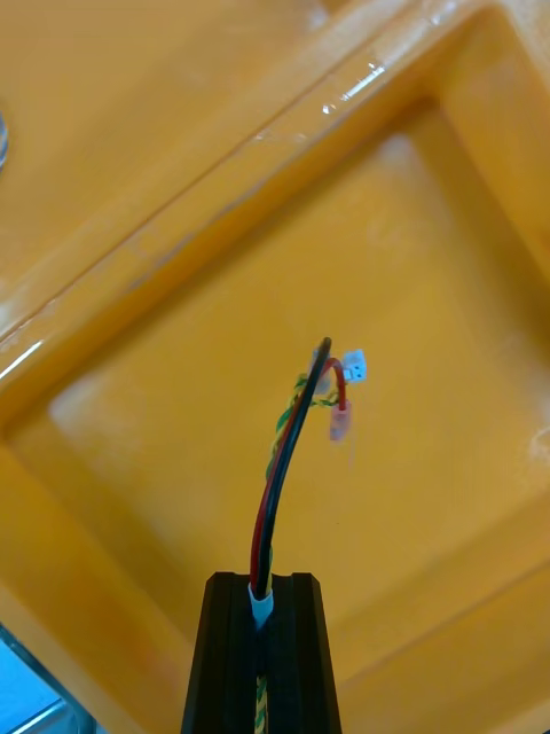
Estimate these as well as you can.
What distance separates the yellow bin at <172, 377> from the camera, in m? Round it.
About 0.26 m

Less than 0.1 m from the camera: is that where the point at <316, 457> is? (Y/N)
N

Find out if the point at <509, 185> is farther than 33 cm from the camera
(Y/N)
N

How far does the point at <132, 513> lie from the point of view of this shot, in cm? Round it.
About 27 cm

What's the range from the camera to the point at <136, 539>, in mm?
About 275 mm

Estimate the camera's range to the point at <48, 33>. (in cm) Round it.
About 22 cm

